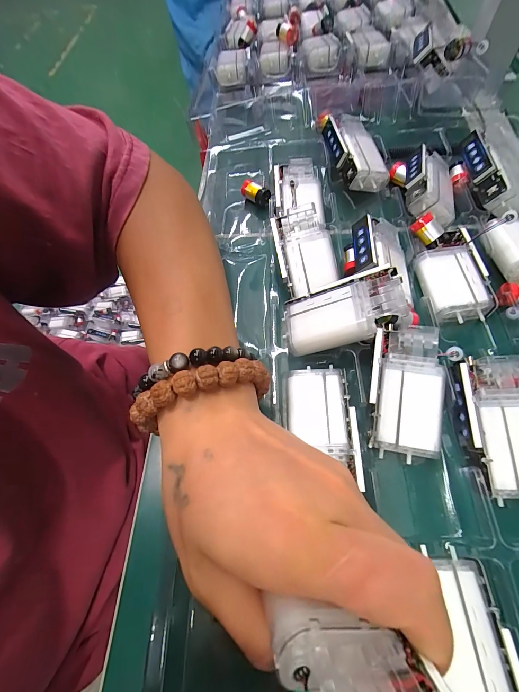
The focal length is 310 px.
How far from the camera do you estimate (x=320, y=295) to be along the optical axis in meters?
0.213

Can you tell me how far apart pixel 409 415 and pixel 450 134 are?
302 millimetres

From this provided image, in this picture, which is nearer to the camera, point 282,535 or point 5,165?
point 282,535

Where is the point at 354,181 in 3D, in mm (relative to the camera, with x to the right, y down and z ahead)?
(85, -147, 276)

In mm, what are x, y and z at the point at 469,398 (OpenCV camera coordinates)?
(125, 31, 184)

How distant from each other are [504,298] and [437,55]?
0.792 feet

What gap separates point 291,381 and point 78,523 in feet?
0.777

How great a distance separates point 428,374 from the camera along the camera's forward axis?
0.189 metres

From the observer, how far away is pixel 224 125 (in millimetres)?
337

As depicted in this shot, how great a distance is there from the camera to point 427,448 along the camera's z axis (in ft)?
0.596

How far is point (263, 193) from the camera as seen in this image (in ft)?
0.980

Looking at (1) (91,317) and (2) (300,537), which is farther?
(1) (91,317)

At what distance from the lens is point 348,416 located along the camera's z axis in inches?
7.63

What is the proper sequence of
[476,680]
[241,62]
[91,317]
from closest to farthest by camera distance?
1. [476,680]
2. [241,62]
3. [91,317]

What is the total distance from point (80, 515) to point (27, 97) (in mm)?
315

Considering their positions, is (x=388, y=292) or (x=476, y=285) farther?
(x=476, y=285)

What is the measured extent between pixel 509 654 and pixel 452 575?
0.033 metres

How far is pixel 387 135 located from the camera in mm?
304

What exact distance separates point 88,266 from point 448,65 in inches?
14.74

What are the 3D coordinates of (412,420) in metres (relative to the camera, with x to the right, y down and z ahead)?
(0.092, 0.045, 0.186)

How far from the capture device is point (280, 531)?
101mm

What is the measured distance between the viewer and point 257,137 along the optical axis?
303 mm

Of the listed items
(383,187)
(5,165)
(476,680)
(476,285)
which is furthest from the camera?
(383,187)
